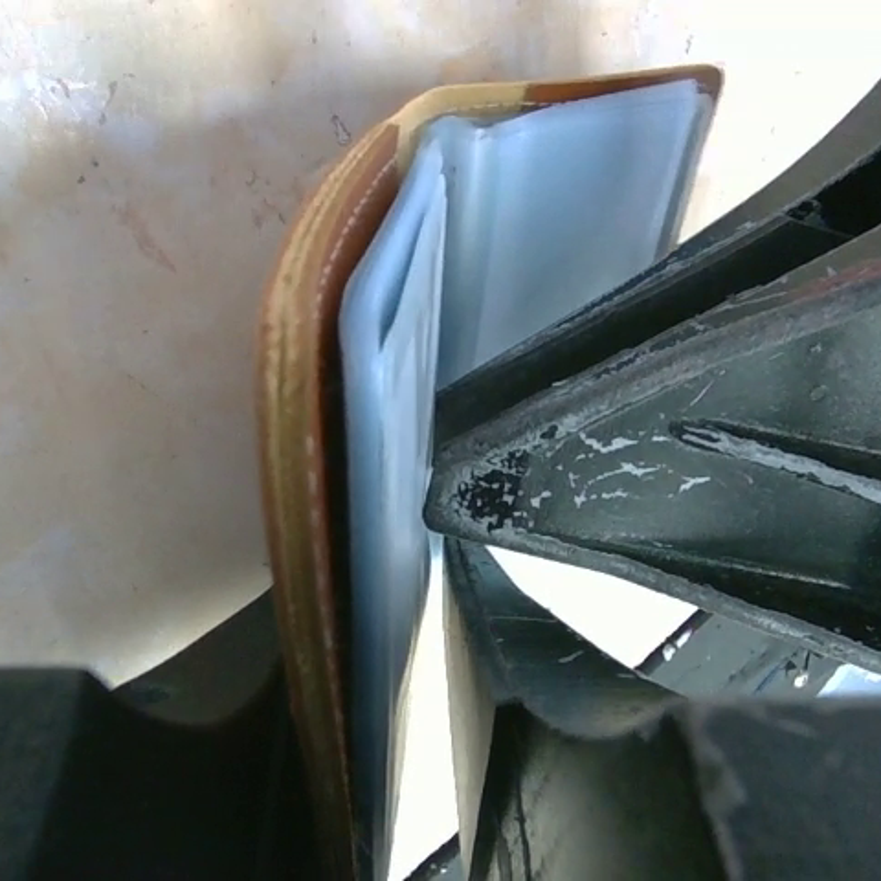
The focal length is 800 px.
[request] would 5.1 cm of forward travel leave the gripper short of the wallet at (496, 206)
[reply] no
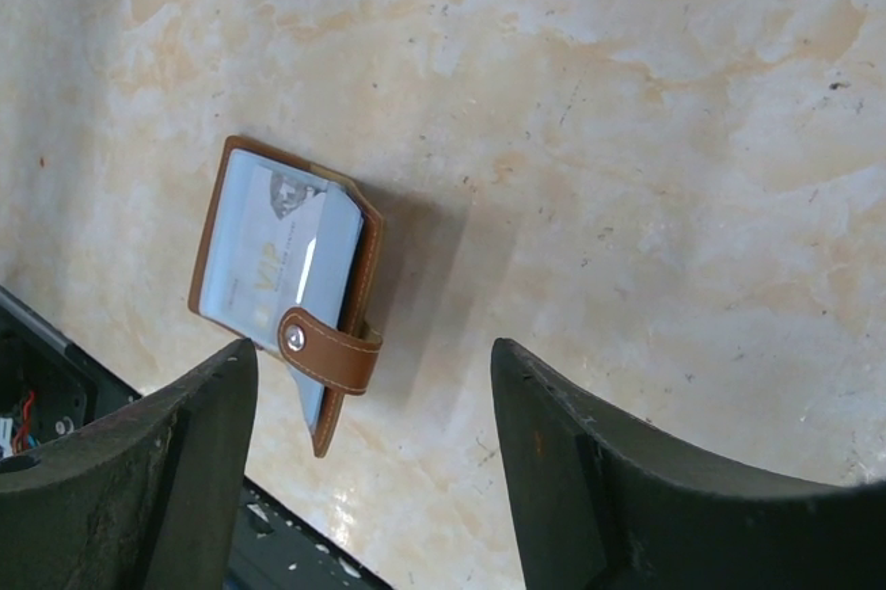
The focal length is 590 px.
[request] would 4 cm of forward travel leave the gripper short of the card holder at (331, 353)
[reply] no
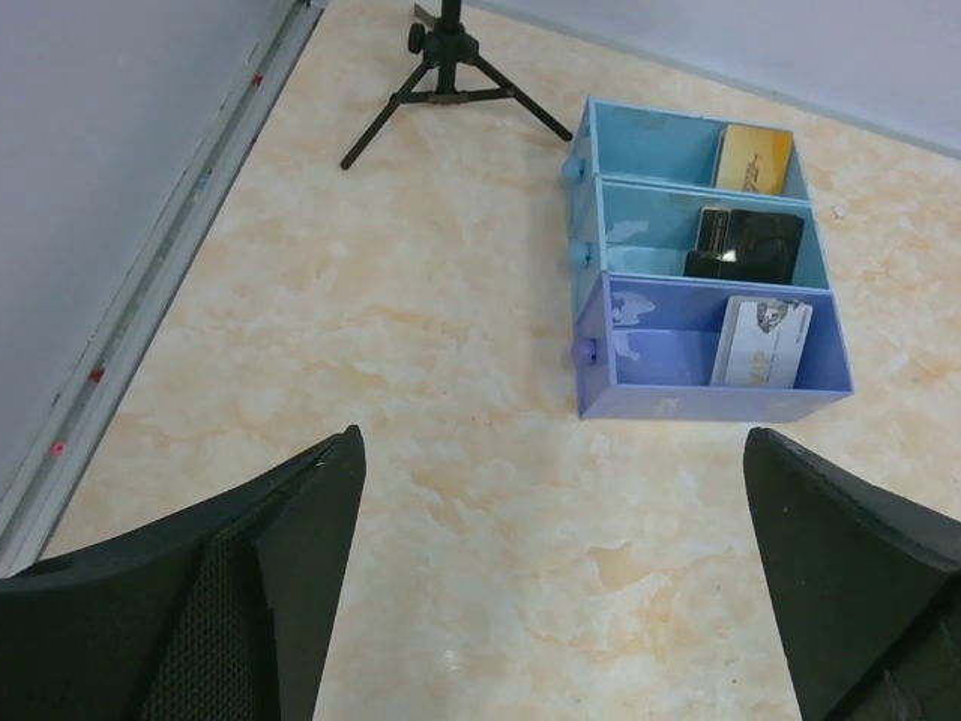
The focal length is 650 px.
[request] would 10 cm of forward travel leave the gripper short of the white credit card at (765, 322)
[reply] yes
